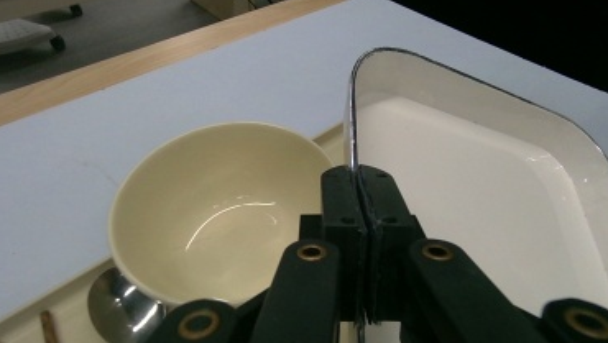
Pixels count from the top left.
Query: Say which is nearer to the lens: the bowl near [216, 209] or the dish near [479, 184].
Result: The dish is closest.
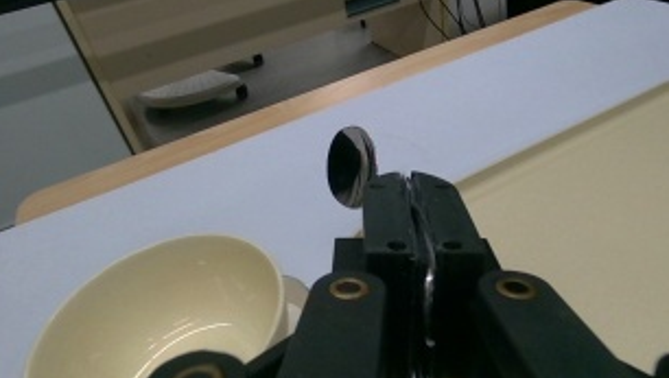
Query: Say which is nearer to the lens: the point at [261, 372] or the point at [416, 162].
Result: The point at [261, 372] is closest.
